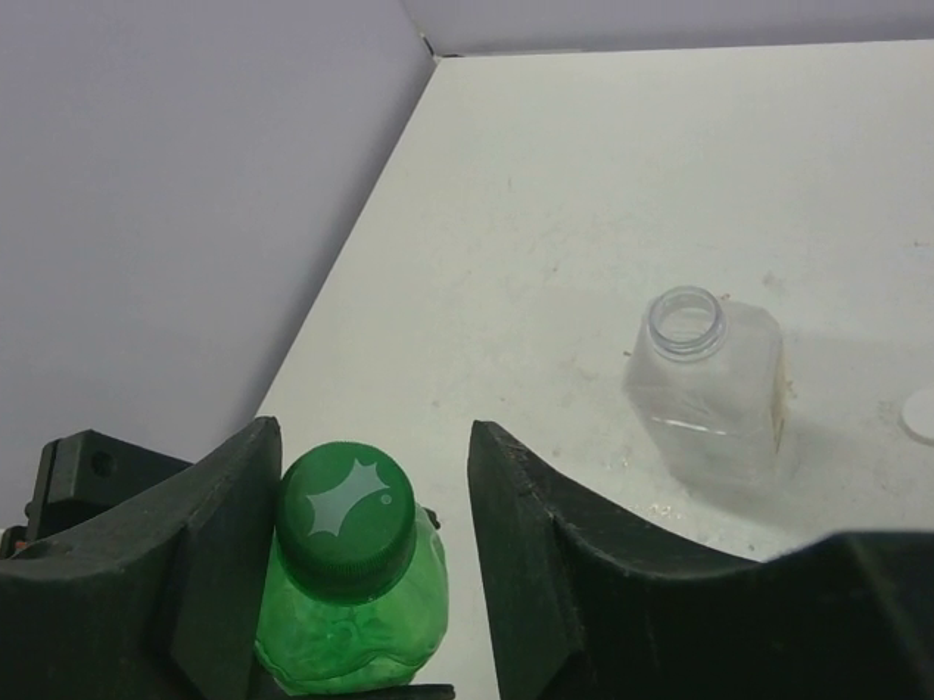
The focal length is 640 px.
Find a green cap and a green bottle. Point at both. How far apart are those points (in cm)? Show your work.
Green cap: at (345, 501), depth ≈ 12.5 cm
Green bottle: at (370, 627), depth ≈ 16.6 cm
Gap in the image plane ≈ 4.2 cm
Depth gap = 16.6 − 12.5 = 4.1 cm
Total distance = √(gap in the image plane² + depth gap²) = √(4.2² + 4.1²) = 5.9 cm
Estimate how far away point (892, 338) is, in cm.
47.6
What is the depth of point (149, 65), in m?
0.589
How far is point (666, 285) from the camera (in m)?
0.582
